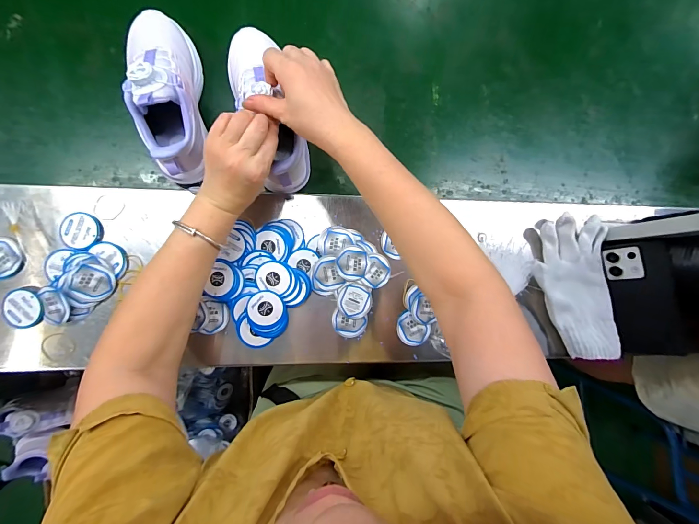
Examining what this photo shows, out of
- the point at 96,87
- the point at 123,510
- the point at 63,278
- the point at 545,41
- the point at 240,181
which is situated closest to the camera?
the point at 123,510

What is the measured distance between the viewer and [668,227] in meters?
0.426

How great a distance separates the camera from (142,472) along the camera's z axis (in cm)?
24.2

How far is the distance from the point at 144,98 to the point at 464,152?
17.11 inches

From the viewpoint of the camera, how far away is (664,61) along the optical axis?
57.0cm

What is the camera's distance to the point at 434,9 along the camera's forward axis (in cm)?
51.5

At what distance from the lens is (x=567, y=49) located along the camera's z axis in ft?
1.776

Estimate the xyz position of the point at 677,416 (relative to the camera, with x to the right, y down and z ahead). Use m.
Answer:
(0.747, 0.352, 0.747)

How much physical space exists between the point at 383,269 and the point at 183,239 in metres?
0.254

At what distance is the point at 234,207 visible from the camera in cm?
38.1

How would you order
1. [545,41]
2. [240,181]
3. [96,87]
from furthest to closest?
[545,41], [96,87], [240,181]

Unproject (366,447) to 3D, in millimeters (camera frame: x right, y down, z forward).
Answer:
(17, 179, 317)

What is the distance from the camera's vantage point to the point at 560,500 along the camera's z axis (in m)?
0.184

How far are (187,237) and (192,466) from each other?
0.723ft

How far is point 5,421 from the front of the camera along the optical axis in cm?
63.9

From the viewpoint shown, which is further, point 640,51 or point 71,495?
point 640,51

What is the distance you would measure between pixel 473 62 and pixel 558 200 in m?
0.260

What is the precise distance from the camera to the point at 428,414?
11.89 inches

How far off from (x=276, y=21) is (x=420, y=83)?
0.760 feet

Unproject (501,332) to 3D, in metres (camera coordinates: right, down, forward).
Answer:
(0.126, 0.059, 0.271)

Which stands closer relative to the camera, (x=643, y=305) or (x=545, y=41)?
(x=643, y=305)

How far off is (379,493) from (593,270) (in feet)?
1.436

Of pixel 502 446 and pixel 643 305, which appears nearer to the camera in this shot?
pixel 502 446
